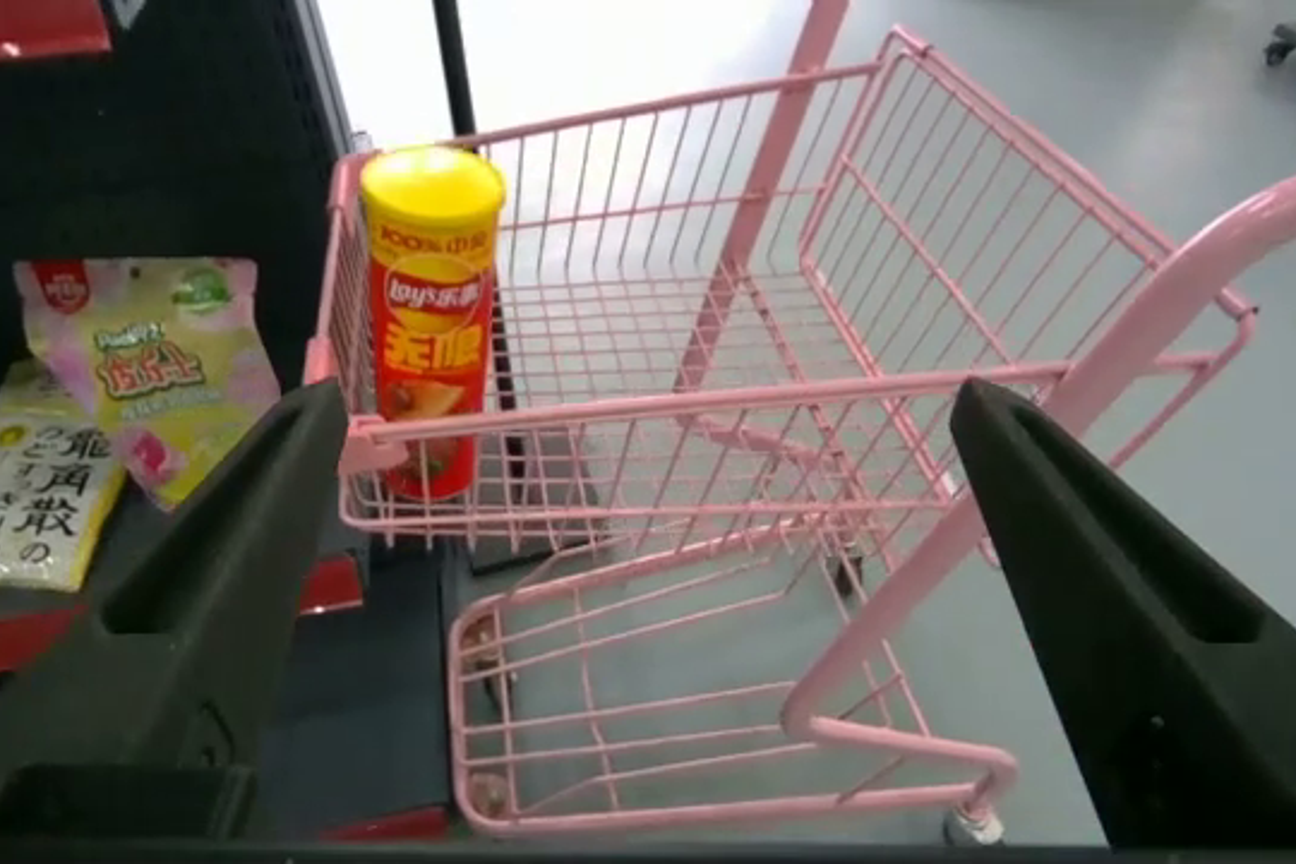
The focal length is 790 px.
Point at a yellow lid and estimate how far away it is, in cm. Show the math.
Position in the image: (435, 183)
Edge pixels: (363, 186), (505, 186)
Size in the image = 505 − 363 = 142 px
Actual size ≈ 6.6 cm
Distance = focal length × actual size ÷ size in the image = 790 × 6.6 ÷ 142 = 36.7 cm
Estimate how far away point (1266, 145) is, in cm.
219.9
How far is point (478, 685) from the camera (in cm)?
99.0
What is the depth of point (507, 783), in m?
0.882
